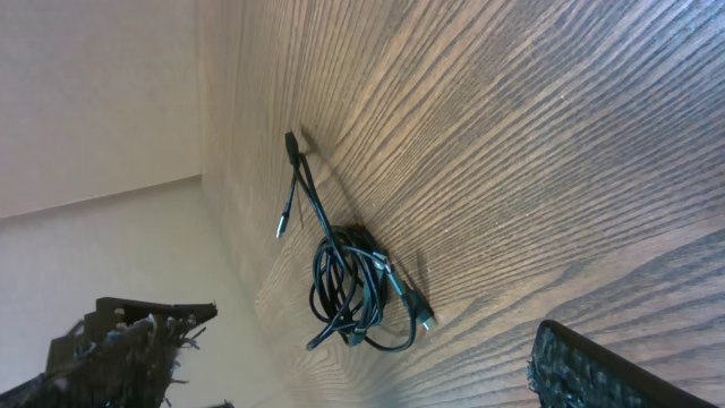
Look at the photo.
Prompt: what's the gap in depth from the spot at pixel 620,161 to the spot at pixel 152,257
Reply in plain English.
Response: It's 816 millimeters farther away.

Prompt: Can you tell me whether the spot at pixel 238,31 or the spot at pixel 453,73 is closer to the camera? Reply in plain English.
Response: That's the spot at pixel 453,73.

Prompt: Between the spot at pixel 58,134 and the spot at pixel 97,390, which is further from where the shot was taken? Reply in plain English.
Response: The spot at pixel 58,134 is farther.

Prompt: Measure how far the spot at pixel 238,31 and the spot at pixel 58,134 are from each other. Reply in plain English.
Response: Estimated: 466 millimeters.

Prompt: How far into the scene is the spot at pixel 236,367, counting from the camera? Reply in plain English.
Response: Approximately 935 millimeters.

